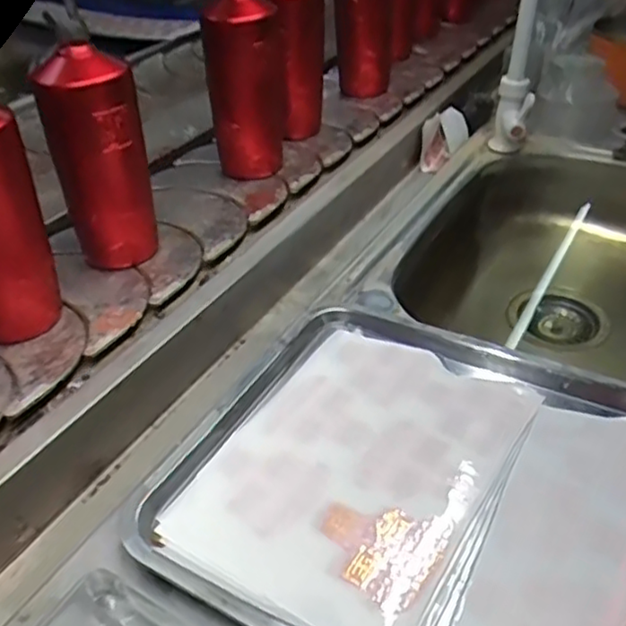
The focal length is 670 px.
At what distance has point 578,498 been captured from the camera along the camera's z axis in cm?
44.2

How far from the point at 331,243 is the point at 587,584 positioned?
1.494 ft

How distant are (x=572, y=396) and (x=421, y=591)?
201 mm

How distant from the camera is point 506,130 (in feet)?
2.712

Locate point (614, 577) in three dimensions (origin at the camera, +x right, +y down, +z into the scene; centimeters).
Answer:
(17.6, 15.4, 39.5)

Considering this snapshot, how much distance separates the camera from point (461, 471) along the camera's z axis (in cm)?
45.6

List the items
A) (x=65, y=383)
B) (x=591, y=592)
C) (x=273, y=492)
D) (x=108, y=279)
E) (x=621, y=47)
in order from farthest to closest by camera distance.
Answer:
(x=621, y=47) > (x=108, y=279) > (x=65, y=383) > (x=273, y=492) > (x=591, y=592)

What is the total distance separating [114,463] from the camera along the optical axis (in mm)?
518

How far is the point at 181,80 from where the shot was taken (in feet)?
3.397

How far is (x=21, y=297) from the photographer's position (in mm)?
532

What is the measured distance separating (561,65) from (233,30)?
44.8 centimetres

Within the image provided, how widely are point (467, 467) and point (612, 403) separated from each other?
0.416ft

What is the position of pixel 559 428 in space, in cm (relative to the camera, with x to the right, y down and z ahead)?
(17.8, 8.3, 48.7)

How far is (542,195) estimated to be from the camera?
922 mm

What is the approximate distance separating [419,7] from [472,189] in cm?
41.4

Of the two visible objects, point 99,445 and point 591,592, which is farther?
point 99,445

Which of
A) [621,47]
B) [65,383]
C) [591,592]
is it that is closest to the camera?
[591,592]

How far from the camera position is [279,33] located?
75.3 centimetres

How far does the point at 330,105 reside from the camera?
3.064ft

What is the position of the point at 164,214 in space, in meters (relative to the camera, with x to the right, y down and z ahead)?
(-0.159, -0.105, 0.707)

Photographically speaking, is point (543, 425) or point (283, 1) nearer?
point (543, 425)

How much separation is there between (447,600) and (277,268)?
14.48 inches

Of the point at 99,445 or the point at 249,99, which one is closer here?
the point at 99,445
